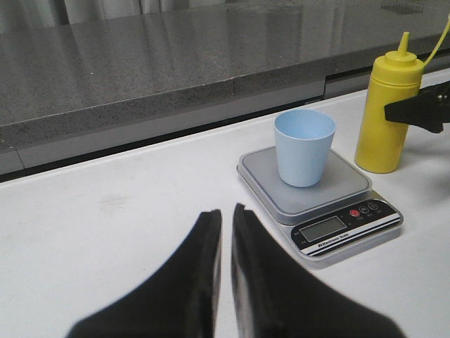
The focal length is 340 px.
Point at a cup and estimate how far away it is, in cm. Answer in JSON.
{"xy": [304, 147], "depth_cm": 40.4}
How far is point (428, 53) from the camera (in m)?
0.808
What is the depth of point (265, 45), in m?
0.769
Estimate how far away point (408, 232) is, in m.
0.430
